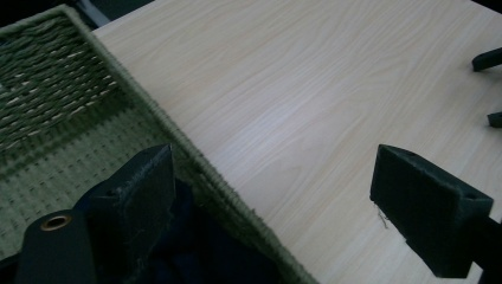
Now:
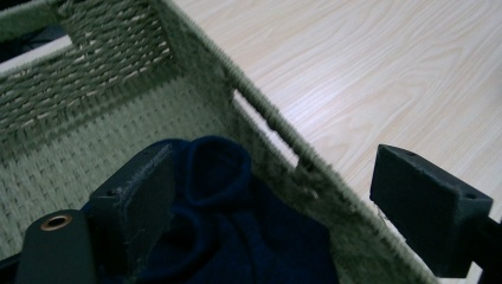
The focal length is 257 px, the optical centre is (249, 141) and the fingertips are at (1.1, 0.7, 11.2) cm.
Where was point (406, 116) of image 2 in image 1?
[357, 132]
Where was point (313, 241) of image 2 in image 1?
[262, 277]
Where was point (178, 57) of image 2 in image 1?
[123, 90]
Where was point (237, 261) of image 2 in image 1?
out of view
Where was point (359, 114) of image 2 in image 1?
[311, 134]
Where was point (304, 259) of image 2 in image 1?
out of view
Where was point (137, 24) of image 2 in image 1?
[75, 60]
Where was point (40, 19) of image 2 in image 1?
out of view
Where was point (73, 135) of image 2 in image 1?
[12, 180]
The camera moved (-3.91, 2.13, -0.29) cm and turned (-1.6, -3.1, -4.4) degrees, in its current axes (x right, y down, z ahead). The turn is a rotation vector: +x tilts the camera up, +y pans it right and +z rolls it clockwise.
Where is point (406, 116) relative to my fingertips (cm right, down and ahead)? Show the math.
Same point in image 1: (357, 132)
Lens distortion: small
Without the rotation = (357, 132) rotated by (1.6, 3.1, 4.4) degrees = (375, 134)
Disparity in x = 375 − 406 = -31 px
Pixels from centre = 375 − 249 = 126 px
Depth = (focal length × move right − pixels from centre × move ahead) ÷ disparity = (257 × (-3.91) − 126 × (-0.29)) ÷ (-31) = (-1004.87 − (-36.54)) ÷ (-31) = -968.33 ÷ (-31) = 31.2 cm
Right of the camera ≈ 19.3 cm
Down from the camera ≈ -3.1 cm
From the fingertips = (right, down, depth) − fingertips = (19.3, -3.1, 31.2) − (1.1, 0.7, 11.2) = (18.2, -3.8, 20.0) cm
Between the fingers? no
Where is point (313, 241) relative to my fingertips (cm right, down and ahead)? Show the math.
Same point in image 1: (262, 277)
Lens distortion: small
Without the rotation = (262, 277) rotated by (1.6, 3.1, 4.4) degrees = (266, 269)
Disparity in x = 266 − 313 = -47 px
Pixels from centre = 266 − 249 = 17 px
Depth = (focal length × move right − pixels from centre × move ahead) ÷ disparity = (257 × (-3.91) − 17 × (-0.29)) ÷ (-47) = (-1004.87 − (-4.93)) ÷ (-47) = -999.94 ÷ (-47) = 21.3 cm
Right of the camera = (x − centre x) × depth ÷ focal length = (313 − 249) × 21.3 ÷ 257 = 5.3 cm
Down from the camera = (y − centre y) × depth ÷ focal length = (241 − 141) × 21.3 ÷ 257 = 8.3 cm
From the fingertips = (right, down, depth) − fingertips = (5.3, 8.3, 21.3) − (1.1, 0.7, 11.2) = (4.2, 7.6, 10.1) cm
Between the fingers? no
